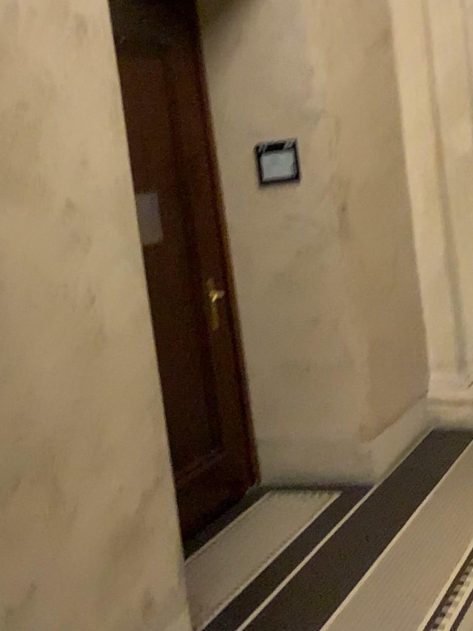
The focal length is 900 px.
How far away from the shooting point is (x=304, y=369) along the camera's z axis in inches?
174

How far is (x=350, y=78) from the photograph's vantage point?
4463 mm

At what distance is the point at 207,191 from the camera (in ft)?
13.9

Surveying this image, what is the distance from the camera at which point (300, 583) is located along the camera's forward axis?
339 centimetres

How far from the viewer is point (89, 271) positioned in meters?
2.54

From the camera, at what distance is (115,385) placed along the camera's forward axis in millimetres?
2616

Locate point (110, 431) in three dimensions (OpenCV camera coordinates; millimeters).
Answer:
(-361, 333, 2589)

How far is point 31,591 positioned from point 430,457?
110 inches

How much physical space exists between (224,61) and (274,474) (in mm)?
2072

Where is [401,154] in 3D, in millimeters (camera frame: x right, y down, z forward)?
(911, -893, 4933)

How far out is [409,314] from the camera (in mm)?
4957

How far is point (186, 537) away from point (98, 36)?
2.20 m

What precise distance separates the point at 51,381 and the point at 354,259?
91.0 inches

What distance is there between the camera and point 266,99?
13.9 ft

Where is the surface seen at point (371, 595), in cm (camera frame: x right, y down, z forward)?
(47, 98, 322)

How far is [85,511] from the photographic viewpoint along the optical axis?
2.48 metres
